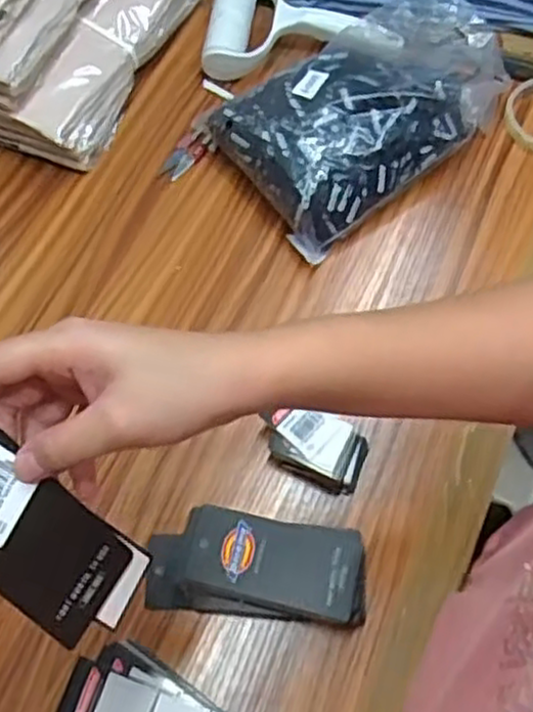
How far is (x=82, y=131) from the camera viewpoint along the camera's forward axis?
650 mm

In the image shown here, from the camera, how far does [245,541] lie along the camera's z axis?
0.509m

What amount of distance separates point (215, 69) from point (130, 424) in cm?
50.7

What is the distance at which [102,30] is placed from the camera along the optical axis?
66.7cm

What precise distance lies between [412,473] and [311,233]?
205 mm

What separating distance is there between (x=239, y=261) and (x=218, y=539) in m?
0.239

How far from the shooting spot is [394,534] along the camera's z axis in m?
0.537

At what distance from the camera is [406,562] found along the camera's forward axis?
20.86 inches

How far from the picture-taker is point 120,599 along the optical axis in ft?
1.171

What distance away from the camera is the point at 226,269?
63.5 centimetres

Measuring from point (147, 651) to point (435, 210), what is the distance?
41.5 cm

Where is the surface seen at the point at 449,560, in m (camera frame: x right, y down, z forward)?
(0.124, 0.135, 0.535)

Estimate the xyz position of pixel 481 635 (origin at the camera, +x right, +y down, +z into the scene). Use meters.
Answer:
(0.101, 0.129, 0.375)

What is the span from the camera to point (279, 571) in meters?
0.502

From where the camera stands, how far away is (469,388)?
36.0 cm

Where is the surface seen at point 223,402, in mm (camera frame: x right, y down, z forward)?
(-18, 18, 317)

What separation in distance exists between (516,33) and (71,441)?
629 mm
